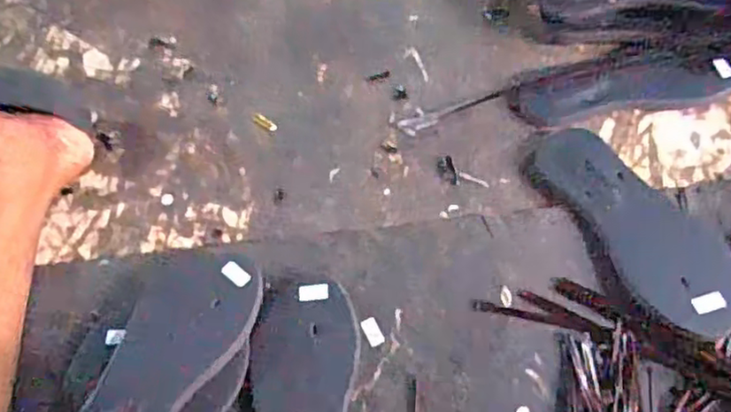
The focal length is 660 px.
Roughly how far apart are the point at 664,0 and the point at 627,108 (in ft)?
0.403

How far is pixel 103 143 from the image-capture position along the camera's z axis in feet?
2.373

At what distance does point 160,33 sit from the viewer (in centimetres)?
80.0

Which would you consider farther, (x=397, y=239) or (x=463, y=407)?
(x=397, y=239)

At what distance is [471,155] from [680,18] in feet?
0.870

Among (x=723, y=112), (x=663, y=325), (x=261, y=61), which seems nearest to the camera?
(x=663, y=325)

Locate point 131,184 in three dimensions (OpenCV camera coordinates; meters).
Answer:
(-0.246, -0.022, 0.700)

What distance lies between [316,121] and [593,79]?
0.299m

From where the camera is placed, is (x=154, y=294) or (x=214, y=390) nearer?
(x=214, y=390)

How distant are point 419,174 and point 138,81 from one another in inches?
13.72

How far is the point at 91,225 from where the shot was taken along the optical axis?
0.682m

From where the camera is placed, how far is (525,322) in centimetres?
56.3

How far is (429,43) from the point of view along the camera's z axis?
744 millimetres

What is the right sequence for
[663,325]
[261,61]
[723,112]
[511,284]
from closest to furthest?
[663,325] < [511,284] < [723,112] < [261,61]

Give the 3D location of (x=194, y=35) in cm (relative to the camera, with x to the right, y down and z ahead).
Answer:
(-20.5, -20.4, 79.1)

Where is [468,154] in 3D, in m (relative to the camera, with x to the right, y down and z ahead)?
(0.104, -0.052, 0.663)

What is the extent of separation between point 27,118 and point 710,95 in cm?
69.8

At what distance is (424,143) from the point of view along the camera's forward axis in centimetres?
67.8

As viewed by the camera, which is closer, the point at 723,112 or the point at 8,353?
the point at 8,353

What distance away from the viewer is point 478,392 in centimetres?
54.2

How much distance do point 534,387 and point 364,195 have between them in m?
0.244

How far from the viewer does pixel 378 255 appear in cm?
61.4

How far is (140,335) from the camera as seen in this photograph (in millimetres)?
563
